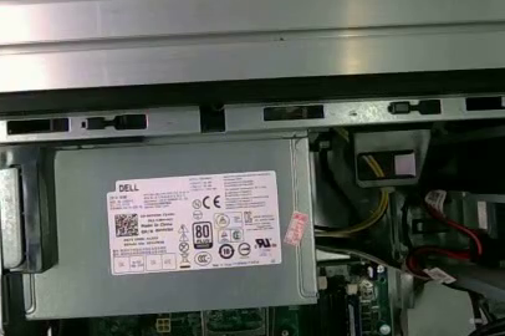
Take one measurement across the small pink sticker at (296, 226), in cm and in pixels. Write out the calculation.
Real span ~ 1.5 cm
Edge pixels: (290, 245), (301, 213)
Span in pixels = sqrt((301 - 290)**2 + (245 - 213)**2) = 34 px
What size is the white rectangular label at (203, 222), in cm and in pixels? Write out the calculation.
Real span ~ 7.8 cm
Edge pixels: (108, 229), (279, 217)
Span in pixels = sqrt((279 - 108)**2 + (229 - 217)**2) = 171 px
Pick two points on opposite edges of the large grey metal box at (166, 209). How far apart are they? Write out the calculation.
Real span ~ 7.6 cm
Edge pixels: (162, 143), (173, 311)
Span in pixels = sqrt((173 - 162)**2 + (311 - 143)**2) = 168 px
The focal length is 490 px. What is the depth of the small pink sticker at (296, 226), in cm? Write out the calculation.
Distance = focal length * real span / span in pixels = 490 * 1.5 / 34 = 21.6 cm
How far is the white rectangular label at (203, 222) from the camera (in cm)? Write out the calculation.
Distance = focal length * real span / span in pixels = 490 * 7.8 / 171 = 22.4 cm
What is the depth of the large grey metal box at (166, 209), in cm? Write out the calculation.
Distance = focal length * real span / span in pixels = 490 * 7.6 / 168 = 22.2 cm
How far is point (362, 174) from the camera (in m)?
0.230
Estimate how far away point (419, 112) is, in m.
0.217
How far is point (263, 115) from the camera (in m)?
0.216
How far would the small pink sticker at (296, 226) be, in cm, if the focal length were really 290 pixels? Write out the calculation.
Distance = focal length * real span / span in pixels = 290 * 1.5 / 34 = 12.8 cm
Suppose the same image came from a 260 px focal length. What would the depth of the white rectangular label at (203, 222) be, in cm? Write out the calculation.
Distance = focal length * real span / span in pixels = 260 * 7.8 / 171 = 11.9 cm
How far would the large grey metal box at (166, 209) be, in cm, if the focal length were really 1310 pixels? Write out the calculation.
Distance = focal length * real span / span in pixels = 1310 * 7.6 / 168 = 59.3 cm
